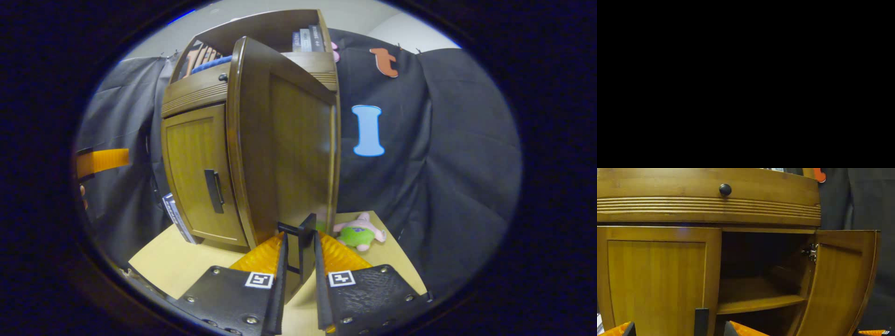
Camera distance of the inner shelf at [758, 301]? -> About 46.0 cm.
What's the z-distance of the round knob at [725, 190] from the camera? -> About 33.1 cm from the camera.
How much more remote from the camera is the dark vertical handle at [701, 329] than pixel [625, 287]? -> Around 5.8 cm, I think.
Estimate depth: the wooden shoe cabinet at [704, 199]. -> 33.0 cm, roughly.
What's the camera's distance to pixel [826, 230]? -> Roughly 39.8 cm.
